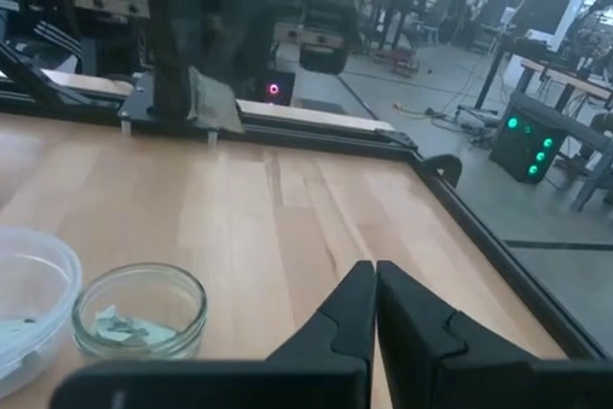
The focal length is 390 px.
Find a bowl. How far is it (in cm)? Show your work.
Location: (18, 268)
Endpoints: (18, 228), (18, 387)
Size in pixels = 387 − 228 = 159 px
Actual size ≈ 9.5 cm
Depth = focal length × actual size ÷ size in pixels = 390 × 9.5 ÷ 159 = 23.3 cm
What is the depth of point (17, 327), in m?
0.238
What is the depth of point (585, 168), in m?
3.261
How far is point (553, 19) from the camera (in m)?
3.543
